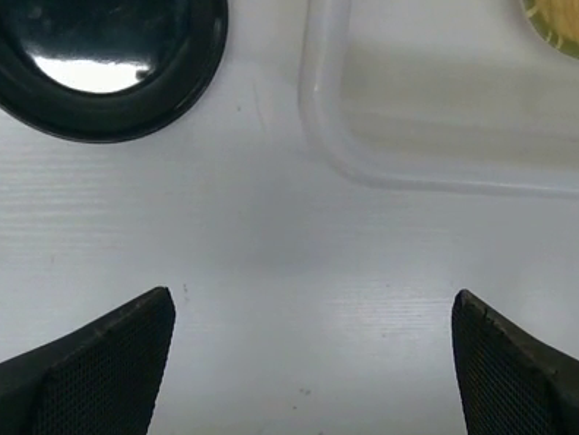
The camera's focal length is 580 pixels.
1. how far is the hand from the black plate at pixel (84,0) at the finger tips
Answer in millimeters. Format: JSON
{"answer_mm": 271}
